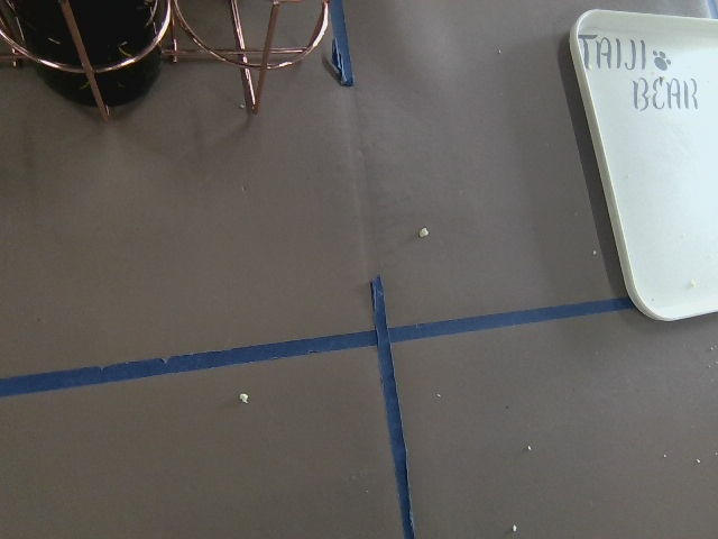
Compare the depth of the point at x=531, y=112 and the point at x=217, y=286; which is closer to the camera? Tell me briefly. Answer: The point at x=217, y=286.
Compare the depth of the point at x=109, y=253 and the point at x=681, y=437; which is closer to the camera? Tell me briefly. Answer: The point at x=109, y=253.
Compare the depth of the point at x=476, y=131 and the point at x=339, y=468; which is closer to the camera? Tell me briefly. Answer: The point at x=339, y=468.
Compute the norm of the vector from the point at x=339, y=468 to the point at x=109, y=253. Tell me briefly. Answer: 18.6cm or so.
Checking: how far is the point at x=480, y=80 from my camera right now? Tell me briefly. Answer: It's 40.4cm away.
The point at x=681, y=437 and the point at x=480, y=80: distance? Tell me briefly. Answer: Estimated: 32.0cm.
